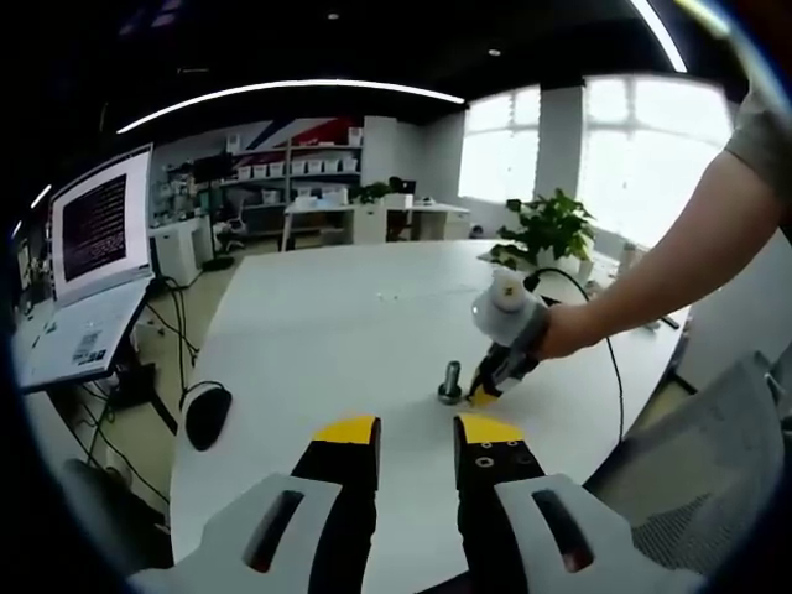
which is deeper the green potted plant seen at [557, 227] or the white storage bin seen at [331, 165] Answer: The white storage bin.
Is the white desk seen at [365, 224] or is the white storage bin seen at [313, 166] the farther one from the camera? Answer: The white storage bin.
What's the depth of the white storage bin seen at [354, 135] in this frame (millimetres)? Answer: Roughly 4457 mm.
